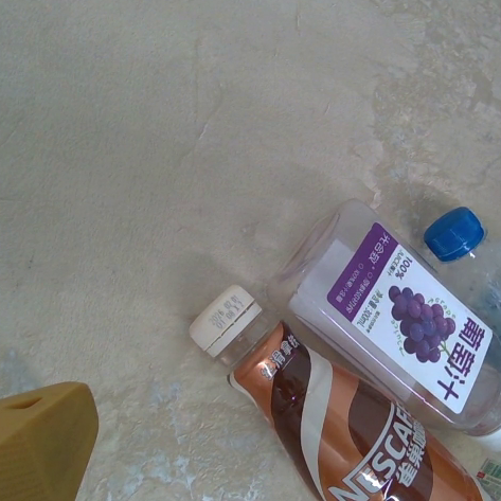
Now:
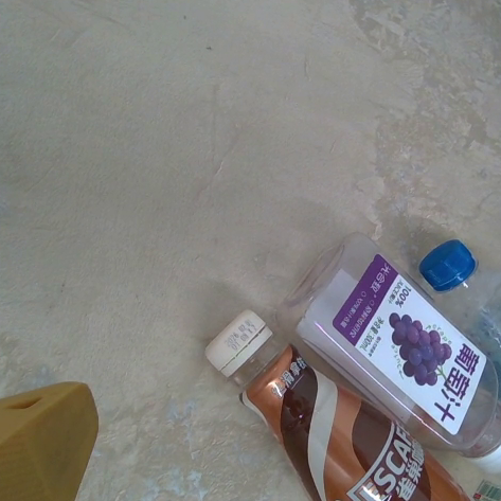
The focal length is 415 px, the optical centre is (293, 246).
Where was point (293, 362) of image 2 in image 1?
[285, 341]
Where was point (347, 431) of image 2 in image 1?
[344, 413]
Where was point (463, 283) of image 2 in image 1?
[470, 253]
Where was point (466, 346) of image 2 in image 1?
[471, 320]
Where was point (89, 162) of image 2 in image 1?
[56, 125]
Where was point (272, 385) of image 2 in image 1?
[262, 365]
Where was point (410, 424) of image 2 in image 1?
[411, 402]
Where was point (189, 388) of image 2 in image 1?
[173, 369]
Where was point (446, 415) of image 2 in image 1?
[449, 393]
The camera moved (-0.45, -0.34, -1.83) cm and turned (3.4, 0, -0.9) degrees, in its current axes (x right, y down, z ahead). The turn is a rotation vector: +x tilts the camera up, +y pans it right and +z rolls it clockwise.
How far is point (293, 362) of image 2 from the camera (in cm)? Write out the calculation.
Match in image 1: (285, 341)
Lens distortion: small
Corrected for the turn = (285, 341) rotated by (-3.4, 0, 0.9) degrees = (283, 367)
Shift in x = 283 − 293 = -10 px
Pixels from centre = 283 − 293 = -10 px
Depth = (focal length × move right − pixels from centre × move ahead) / shift = (415 × (-0.45) − (-10) × (-1.83)) / (-10) = (-186.75 − 18.3) / (-10) = -205.05 / (-10) = 20.5 cm
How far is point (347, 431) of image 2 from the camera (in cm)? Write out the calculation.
Match in image 1: (344, 413)
Lens distortion: small
Corrected for the turn = (344, 413) rotated by (-3.4, 0, 0.9) degrees = (342, 443)
Shift in y = 443 − 431 = 12 px
Pixels from centre = 443 − 246 = 197 px
Depth = (focal length × move down − pixels from centre × move ahead) / shift = (415 × (-0.34) − 197 × (-1.83)) / 12 = (-141.1 − (-360.51)) / 12 = 219.41 / 12 = 18.3 cm
